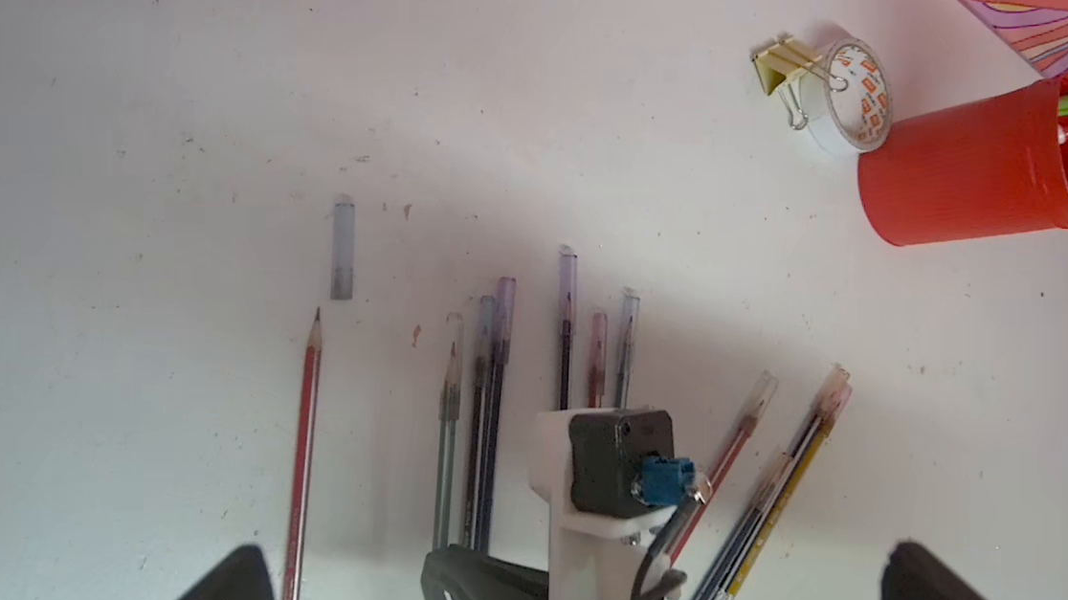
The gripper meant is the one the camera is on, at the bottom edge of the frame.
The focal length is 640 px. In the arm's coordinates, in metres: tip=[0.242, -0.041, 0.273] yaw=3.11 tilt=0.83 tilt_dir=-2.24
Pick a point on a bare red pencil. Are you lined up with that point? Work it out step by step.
Bare red pencil: pixel (314, 346)
Where the gripper would land if it went straight down: (280, 410)
Offset right in the image ≈ 0.013 m
Offset up in the image ≈ 0.027 m
Image right, in the arm's axes = (cos(yaw), sin(yaw)) = (cos(3.11), sin(3.11)) = (-1.000, 0.032)
Image up, in the arm's axes = (-sin(yaw), cos(yaw)) = (-0.032, -1.000)
Move = offset right × image right + offset up × image up = 0.013 × (-1.000, 0.032) + 0.027 × (-0.032, -1.000) = (-0.014, -0.027) m
Goal = tip + move = (0.242, -0.041) + (-0.014, -0.027) = (0.228, -0.068) m
Length of the move = √((-0.014)² + (-0.027)²) = 0.030 m
Lined up (within 0.02 m)? 0.030 ≥ 0.02, so no
